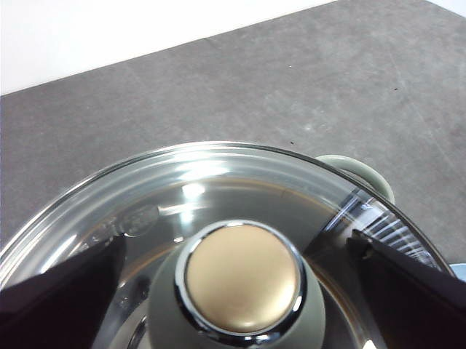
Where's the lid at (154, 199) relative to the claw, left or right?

left

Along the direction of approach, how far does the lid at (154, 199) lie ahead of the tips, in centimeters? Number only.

8

